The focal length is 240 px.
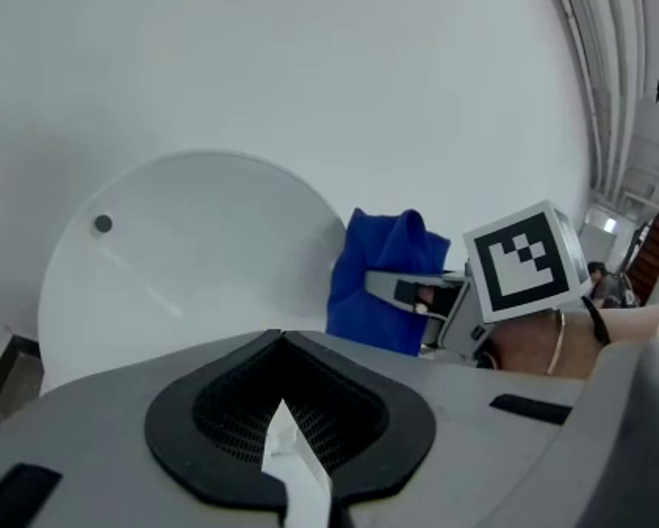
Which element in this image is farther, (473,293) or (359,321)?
(359,321)

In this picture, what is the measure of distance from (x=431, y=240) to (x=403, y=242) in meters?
0.036

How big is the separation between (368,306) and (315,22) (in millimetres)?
507

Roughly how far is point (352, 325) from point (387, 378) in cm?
19.8

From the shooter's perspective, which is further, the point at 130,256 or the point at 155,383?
the point at 130,256

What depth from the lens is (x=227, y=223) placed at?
23.4 cm

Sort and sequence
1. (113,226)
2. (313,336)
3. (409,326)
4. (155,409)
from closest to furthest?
(155,409), (313,336), (113,226), (409,326)

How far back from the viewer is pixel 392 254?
0.816 ft

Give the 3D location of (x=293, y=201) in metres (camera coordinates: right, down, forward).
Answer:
(-0.039, -0.070, 0.258)

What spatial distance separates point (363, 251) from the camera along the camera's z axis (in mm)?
269

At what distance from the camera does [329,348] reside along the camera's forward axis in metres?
0.099

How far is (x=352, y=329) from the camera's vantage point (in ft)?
0.897

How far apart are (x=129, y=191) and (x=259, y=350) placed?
194mm

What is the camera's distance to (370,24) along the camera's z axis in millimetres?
370

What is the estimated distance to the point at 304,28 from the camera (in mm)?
309

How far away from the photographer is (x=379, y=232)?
0.853 ft

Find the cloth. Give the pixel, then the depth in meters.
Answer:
(373, 317), 0.264 meters

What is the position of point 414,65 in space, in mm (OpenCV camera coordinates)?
(233, -463, 453)

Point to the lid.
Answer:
(188,260)
